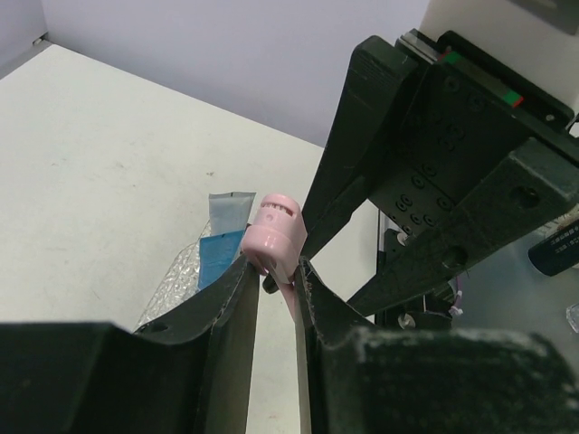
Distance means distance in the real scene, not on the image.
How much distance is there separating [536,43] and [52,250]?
517 mm

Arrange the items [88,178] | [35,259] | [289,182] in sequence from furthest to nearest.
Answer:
[289,182], [88,178], [35,259]

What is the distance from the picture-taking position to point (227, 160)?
638 mm

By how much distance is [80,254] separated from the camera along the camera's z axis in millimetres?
458

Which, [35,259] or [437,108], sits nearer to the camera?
[437,108]

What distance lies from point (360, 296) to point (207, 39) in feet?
2.13

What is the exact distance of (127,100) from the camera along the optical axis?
648 millimetres

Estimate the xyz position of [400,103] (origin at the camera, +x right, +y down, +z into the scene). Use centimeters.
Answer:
(4.0, -4.2, 12.7)

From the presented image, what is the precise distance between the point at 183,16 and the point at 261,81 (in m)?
0.18

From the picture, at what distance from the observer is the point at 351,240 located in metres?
0.62

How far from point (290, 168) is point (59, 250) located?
399mm

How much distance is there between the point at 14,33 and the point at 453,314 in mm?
913

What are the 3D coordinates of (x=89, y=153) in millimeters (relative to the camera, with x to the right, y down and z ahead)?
(-312, -106, 554)

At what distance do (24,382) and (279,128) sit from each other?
0.77 metres

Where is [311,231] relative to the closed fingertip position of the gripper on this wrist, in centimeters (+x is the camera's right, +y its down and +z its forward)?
(1.6, -1.3, 1.1)

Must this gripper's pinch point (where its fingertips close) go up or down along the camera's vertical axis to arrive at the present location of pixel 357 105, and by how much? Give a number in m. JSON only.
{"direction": "up", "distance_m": 0.060}

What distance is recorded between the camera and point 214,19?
62.8 cm

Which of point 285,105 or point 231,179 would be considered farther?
point 285,105

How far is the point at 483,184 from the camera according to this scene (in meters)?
0.11

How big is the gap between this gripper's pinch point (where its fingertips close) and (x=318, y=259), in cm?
43.1

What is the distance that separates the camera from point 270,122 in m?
0.76

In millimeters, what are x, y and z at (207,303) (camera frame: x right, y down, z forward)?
(-21, 21, 91)

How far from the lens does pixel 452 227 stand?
0.414 feet

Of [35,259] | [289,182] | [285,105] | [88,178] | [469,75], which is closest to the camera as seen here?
[469,75]

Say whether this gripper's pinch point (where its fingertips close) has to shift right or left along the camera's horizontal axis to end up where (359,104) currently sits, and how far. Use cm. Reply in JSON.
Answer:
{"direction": "right", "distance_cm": 3.1}

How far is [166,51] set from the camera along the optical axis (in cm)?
68.7

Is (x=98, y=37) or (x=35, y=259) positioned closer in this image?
(x=35, y=259)
